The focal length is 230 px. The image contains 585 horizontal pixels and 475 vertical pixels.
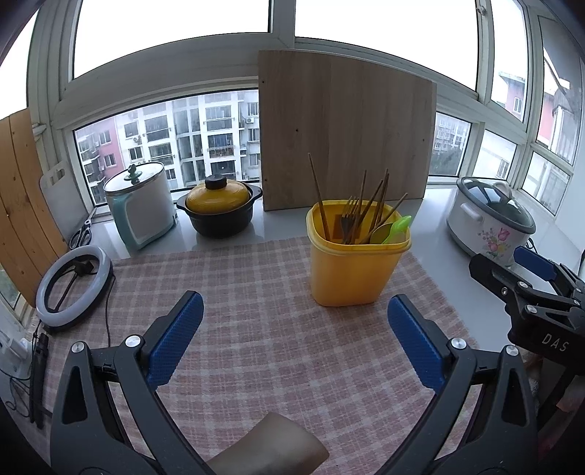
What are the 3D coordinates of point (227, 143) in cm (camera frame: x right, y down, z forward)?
(-19.1, -25.5, 60.4)

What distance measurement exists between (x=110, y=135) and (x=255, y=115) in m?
0.458

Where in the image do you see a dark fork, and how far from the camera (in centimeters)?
(347, 221), 35.4 centimeters

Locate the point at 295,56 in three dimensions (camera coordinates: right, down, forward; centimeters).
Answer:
(0.6, -40.6, 40.9)

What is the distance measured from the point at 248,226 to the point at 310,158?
0.717ft

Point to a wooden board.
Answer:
(344,135)

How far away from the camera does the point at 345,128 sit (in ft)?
1.726

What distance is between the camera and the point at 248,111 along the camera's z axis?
22.18 inches

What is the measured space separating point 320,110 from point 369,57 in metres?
0.272

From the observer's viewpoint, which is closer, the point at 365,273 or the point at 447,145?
the point at 365,273

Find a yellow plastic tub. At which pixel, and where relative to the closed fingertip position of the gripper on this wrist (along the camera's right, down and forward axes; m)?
(353, 267), offset (0.078, 0.013, 0.152)

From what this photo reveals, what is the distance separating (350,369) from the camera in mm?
263

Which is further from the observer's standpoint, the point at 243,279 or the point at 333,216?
the point at 243,279

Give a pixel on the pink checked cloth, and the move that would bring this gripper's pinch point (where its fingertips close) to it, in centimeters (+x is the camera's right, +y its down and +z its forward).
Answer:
[256, 329], offset (-5.5, 11.5, 18.6)

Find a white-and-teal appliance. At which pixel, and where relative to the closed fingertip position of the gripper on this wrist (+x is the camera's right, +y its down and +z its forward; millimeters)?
(140, 208), offset (-328, -82, 274)

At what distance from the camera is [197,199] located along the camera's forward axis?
451 mm

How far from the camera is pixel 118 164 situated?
0.523m

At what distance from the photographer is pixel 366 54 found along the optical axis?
1.598 feet

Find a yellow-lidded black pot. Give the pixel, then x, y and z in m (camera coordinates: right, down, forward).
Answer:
(219, 208), at (-0.150, -0.045, 0.445)

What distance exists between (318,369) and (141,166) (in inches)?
23.94

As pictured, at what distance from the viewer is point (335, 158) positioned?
56.3 cm

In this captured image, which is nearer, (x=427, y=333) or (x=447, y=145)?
(x=427, y=333)

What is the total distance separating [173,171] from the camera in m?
0.601
